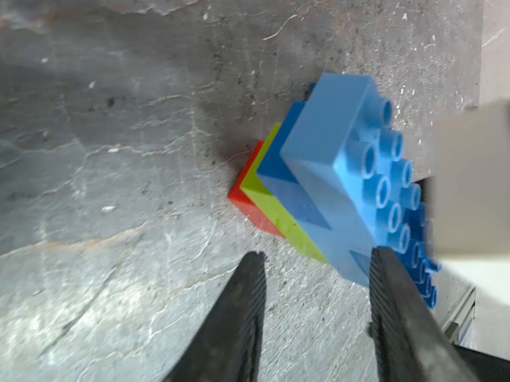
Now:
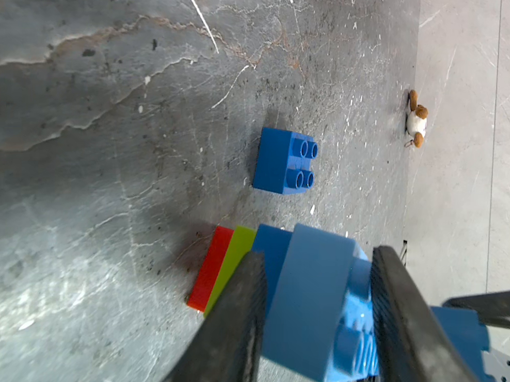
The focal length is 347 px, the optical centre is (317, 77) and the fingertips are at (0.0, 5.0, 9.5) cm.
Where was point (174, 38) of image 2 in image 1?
out of view
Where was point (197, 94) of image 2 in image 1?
[251, 23]
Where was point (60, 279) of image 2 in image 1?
[138, 126]
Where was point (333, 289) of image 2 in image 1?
[346, 113]
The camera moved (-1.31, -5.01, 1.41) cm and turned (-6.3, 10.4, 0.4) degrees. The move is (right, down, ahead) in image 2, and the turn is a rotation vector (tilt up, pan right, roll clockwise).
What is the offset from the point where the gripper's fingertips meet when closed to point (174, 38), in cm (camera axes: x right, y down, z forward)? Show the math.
Same point in image 1: out of view, so can't triangulate
Depth ~ 13.3 cm
Right of the camera = (x - centre x) * depth / focal length = (174 - 317) * 13.3 / 347 = -5.5 cm
Down from the camera = (y - centre y) * depth / focal length = (38 - 77) * 13.3 / 347 = -1.5 cm
From the fingertips = (right, down, depth) - fingertips = (-5.5, -1.5, 13.3) - (0.0, 5.0, 9.5) = (-5.5, -6.5, 3.8) cm
Is that point where the fingertips would close? no
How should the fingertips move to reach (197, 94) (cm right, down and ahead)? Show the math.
Same point in image 1: (251, 23)
Lens distortion: small
With the camera's turn undone = (251, 23) rotated by (6.3, -10.4, -0.4) degrees = (179, -20)
Parallax in y = -20 - 94 = -114 px
Pixels from centre = -20 - 77 = -97 px
Depth = (focal length * move down - pixels from centre * move ahead) / parallax = (347 * (-5.01) - (-97) * 1.41) / (-114) = (-1738.47 - (-136.77)) / (-114) = -1601.7 / (-114) = 14.1 cm
Right of the camera = (x - centre x) * depth / focal length = (197 - 317) * 14.1 / 347 = -4.9 cm
Down from the camera = (y - centre y) * depth / focal length = (94 - 77) * 14.1 / 347 = 0.7 cm
From the fingertips = (right, down, depth) - fingertips = (-4.9, 0.7, 14.1) - (0.0, 5.0, 9.5) = (-4.9, -4.3, 4.6) cm
Is that point where the fingertips would close? no
